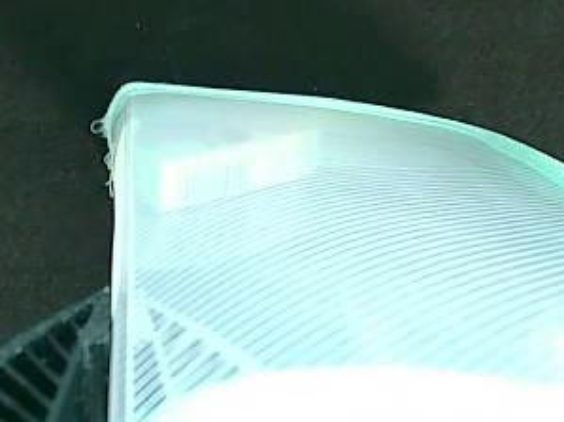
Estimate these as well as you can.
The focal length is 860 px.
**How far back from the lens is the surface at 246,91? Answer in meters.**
Roughly 0.223 m from the viewpoint.

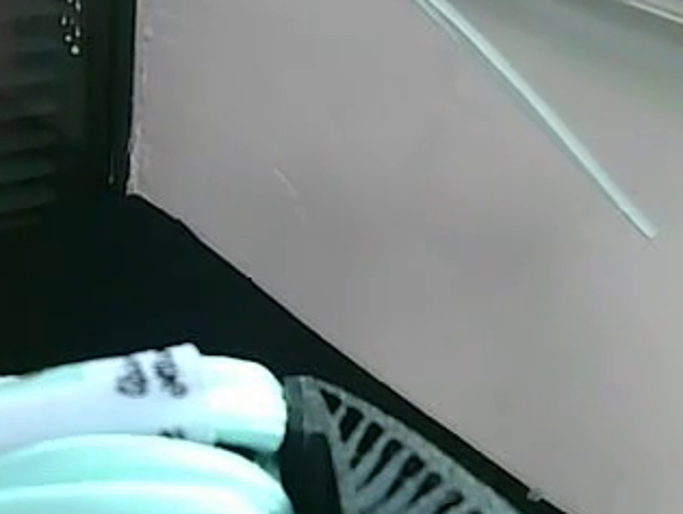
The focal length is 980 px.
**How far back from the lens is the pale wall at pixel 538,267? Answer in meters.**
Roughly 0.463 m from the viewpoint.

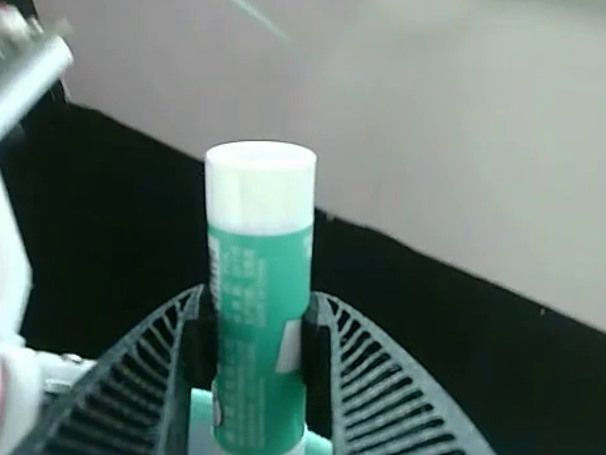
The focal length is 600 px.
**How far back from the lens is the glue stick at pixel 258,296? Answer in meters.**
Roughly 0.122 m from the viewpoint.

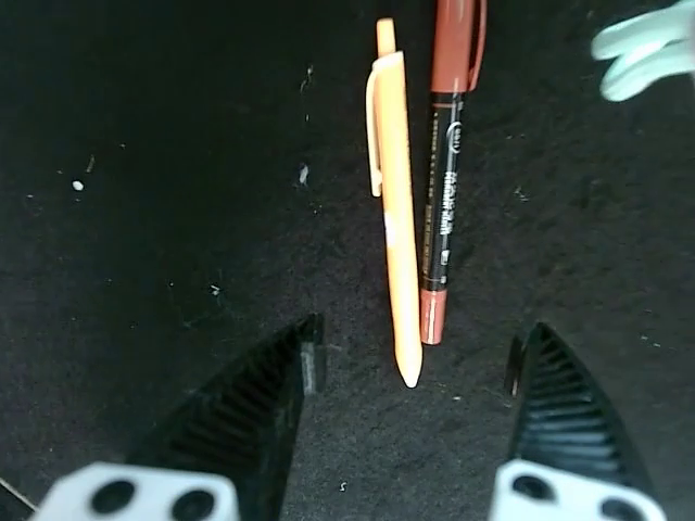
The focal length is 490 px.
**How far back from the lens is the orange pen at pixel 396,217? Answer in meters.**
Roughly 0.197 m from the viewpoint.

